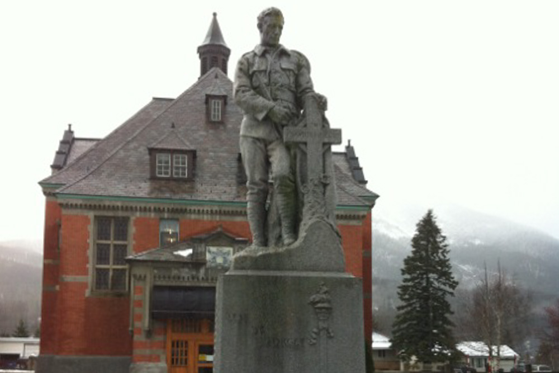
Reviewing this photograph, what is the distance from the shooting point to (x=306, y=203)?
947 centimetres

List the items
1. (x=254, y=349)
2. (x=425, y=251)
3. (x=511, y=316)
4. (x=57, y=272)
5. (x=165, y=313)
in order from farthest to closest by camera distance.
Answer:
(x=511, y=316) > (x=425, y=251) > (x=57, y=272) > (x=165, y=313) > (x=254, y=349)

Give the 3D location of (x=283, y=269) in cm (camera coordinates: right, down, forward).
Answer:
(4, 100, 921)

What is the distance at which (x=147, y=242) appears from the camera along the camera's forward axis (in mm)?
37000

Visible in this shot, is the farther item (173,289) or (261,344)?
(173,289)

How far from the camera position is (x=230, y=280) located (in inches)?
354

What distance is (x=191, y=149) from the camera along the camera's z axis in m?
38.2

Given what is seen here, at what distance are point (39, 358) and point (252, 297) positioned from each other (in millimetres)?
30093

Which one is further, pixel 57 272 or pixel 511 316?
pixel 511 316

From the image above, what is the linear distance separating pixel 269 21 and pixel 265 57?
470 millimetres

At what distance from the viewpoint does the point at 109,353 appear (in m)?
35.9

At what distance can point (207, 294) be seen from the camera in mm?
32406

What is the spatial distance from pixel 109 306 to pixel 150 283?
489 cm

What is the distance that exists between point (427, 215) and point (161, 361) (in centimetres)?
2331

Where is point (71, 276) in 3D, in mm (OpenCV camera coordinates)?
(-9833, 4262, 36406)

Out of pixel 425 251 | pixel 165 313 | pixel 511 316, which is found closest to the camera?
pixel 165 313

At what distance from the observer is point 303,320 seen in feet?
29.2

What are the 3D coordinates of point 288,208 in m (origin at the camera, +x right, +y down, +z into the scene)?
(0.12, 0.27, 9.63)

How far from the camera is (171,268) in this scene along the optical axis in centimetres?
3266

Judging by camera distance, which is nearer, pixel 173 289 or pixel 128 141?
pixel 173 289

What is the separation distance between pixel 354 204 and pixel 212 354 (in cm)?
1078

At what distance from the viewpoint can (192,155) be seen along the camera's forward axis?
38.3 metres

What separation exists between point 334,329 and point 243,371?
3.79ft
